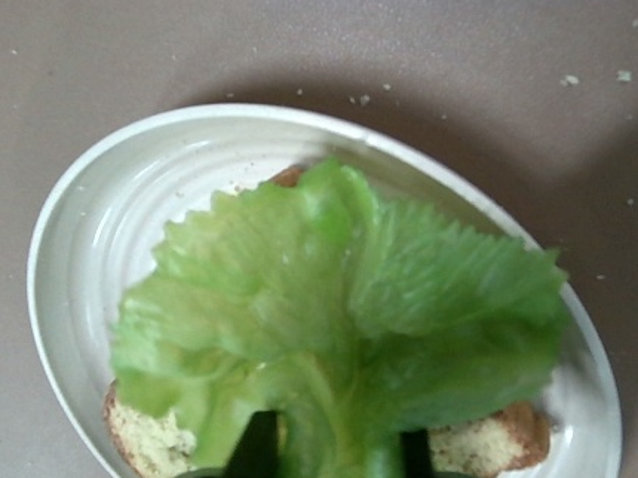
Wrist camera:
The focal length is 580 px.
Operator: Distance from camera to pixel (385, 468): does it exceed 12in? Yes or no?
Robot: no
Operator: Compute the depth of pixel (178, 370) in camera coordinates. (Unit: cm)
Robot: Roughly 14.5cm.
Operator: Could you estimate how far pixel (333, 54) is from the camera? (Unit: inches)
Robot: I'd estimate 6.2in.
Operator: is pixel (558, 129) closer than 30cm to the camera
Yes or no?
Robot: yes
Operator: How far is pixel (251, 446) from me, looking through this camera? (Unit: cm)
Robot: About 13.9cm.
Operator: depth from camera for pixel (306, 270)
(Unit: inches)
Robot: Somewhere near 5.4in.
